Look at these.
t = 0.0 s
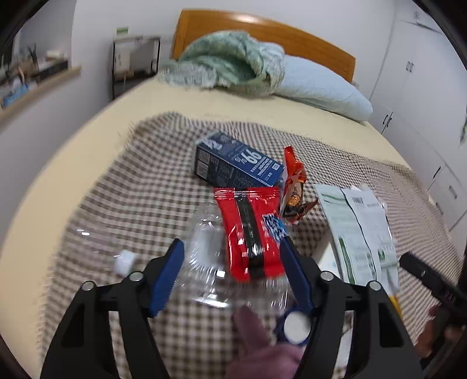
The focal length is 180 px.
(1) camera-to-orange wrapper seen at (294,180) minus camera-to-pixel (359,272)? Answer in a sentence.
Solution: The offset in depth of the orange wrapper seen at (294,180) relative to pixel (359,272) is 11.0cm.
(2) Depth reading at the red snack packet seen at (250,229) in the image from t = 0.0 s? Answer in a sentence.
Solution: The depth of the red snack packet seen at (250,229) in the image from t = 0.0 s is 14.9cm.
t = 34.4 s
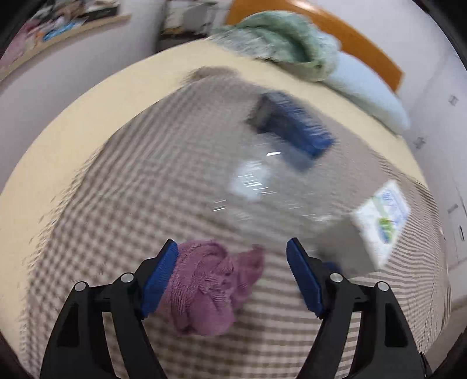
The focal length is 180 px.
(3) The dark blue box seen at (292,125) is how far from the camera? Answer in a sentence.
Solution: The dark blue box seen at (292,125) is at a depth of 23.1cm.
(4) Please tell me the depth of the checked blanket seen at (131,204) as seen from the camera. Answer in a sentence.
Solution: The camera sees the checked blanket seen at (131,204) at a depth of 17.7cm.
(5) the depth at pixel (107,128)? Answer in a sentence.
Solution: Pixel (107,128) sits 22.3cm from the camera.
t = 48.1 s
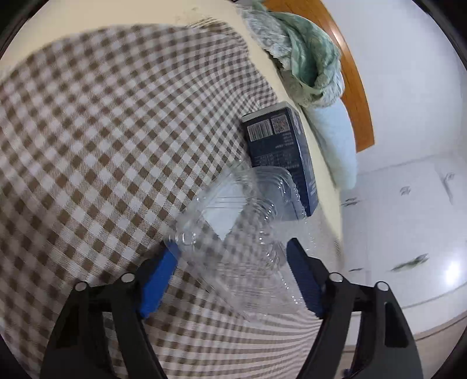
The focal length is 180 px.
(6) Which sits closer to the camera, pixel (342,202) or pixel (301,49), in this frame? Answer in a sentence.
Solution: In this photo, of pixel (342,202) and pixel (301,49), the one closer to the camera is pixel (301,49).
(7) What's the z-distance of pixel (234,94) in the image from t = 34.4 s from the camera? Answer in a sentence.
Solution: The estimated depth of pixel (234,94) in the image from t = 34.4 s from the camera is 32.0cm.
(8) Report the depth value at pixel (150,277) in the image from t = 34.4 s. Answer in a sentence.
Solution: Pixel (150,277) in the image from t = 34.4 s is at a depth of 7.4cm.
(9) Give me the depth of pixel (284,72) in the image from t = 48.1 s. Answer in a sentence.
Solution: Seen from the camera, pixel (284,72) in the image from t = 48.1 s lies at a depth of 59.0cm.
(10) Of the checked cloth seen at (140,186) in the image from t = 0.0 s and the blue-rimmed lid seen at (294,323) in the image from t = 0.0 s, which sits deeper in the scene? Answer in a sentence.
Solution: Of the checked cloth seen at (140,186) in the image from t = 0.0 s and the blue-rimmed lid seen at (294,323) in the image from t = 0.0 s, the more remote from the camera is the checked cloth.
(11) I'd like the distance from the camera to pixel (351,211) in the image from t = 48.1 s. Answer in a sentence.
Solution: The picture puts pixel (351,211) in the image from t = 48.1 s at a depth of 179.1cm.
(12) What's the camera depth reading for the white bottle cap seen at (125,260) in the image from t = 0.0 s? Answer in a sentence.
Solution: Relative to the camera, the white bottle cap seen at (125,260) in the image from t = 0.0 s sits at a depth of 16.4cm.
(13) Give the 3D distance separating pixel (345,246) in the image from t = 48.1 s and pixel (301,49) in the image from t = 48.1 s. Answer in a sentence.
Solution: The real-world distance between pixel (345,246) in the image from t = 48.1 s and pixel (301,49) in the image from t = 48.1 s is approximately 180.6cm.
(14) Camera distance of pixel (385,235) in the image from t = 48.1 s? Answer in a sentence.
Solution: The camera is separated from pixel (385,235) in the image from t = 48.1 s by 132.8cm.
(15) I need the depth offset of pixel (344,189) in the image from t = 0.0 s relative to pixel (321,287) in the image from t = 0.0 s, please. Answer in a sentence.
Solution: Pixel (344,189) in the image from t = 0.0 s is more remote from the camera than pixel (321,287) in the image from t = 0.0 s by 15.5cm.
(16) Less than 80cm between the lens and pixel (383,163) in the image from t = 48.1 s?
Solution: No.
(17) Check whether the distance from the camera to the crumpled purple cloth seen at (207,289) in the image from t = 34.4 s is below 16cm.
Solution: Yes.
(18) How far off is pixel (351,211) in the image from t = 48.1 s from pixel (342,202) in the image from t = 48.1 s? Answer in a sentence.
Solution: Measured in 3D, the distance from pixel (342,202) in the image from t = 48.1 s to pixel (351,211) in the image from t = 48.1 s is 18.6cm.
